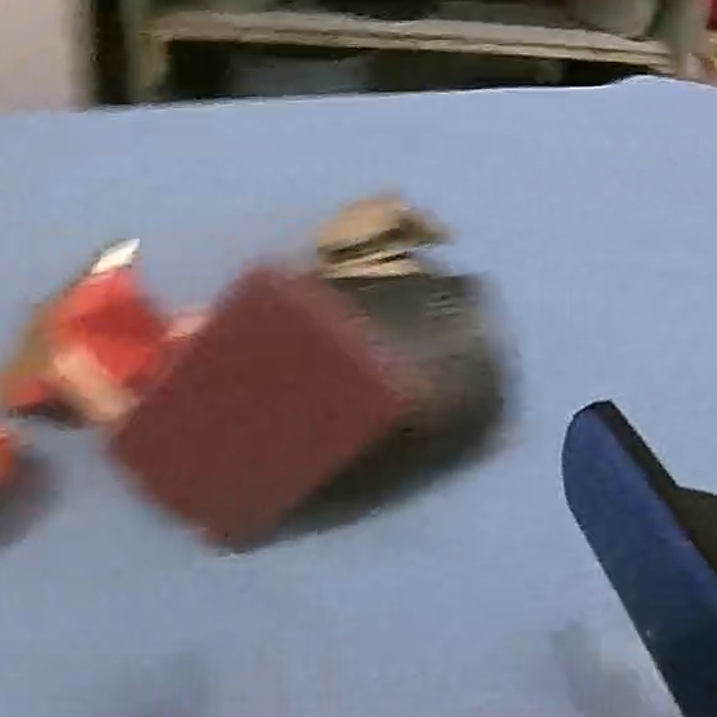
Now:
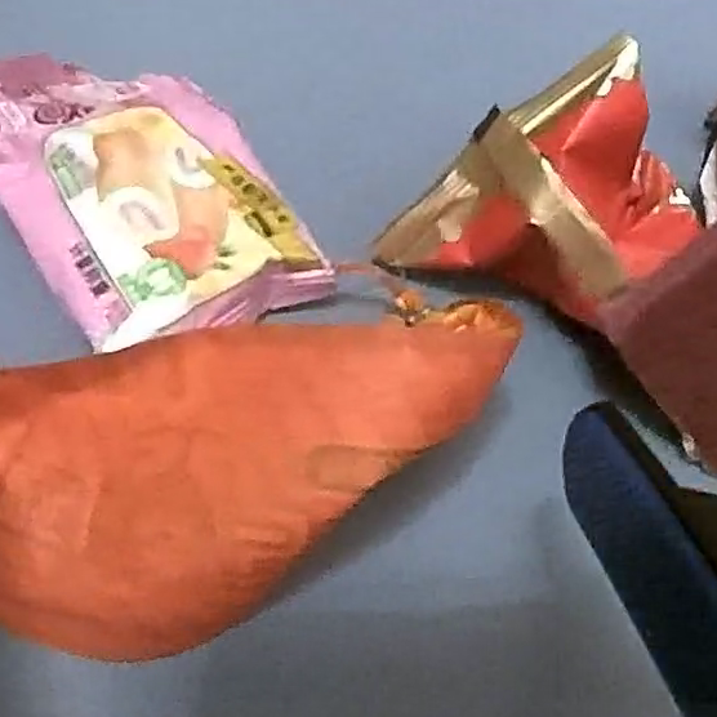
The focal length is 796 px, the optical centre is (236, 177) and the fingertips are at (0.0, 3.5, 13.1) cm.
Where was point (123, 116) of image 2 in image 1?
out of view
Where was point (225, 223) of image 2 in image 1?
out of view
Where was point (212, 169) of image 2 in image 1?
out of view
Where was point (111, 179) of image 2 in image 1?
out of view
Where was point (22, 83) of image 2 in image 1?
out of view
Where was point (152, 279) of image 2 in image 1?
out of view
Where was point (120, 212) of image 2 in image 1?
out of view
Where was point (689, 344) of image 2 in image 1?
[160, 458]
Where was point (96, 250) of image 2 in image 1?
out of view
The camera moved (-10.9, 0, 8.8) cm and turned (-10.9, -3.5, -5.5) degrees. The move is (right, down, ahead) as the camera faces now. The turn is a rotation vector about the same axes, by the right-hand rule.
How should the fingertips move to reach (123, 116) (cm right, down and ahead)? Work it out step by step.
In image 1: out of view, so can't triangulate
Depth ≈ 20.3 cm
Right of the camera = (x - centre x) · depth / focal length = (123 - 236) · 20.3 / 796 = -2.9 cm
Down from the camera = (y - centre y) · depth / focal length = (116 - 177) · 20.3 / 796 = -1.6 cm
Offset = (right, down, depth) - fingertips = (-2.9, -1.6, 20.3) - (0.0, 3.5, 13.1) = (-2.9, -5.1, 7.2) cm
Would the fingertips close on that exact spot? no
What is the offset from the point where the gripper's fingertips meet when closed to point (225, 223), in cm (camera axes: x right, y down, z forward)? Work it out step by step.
In image 1: out of view, so can't triangulate
Depth ≈ 18.0 cm
Right of the camera = (x - centre x) · depth / focal length = (225 - 236) · 18.0 / 796 = -0.2 cm
Down from the camera = (y - centre y) · depth / focal length = (223 - 177) · 18.0 / 796 = 1.0 cm
Offset = (right, down, depth) - fingertips = (-0.2, 1.0, 18.0) - (0.0, 3.5, 13.1) = (-0.2, -2.5, 4.9) cm
Would the fingertips close on that exact spot? no
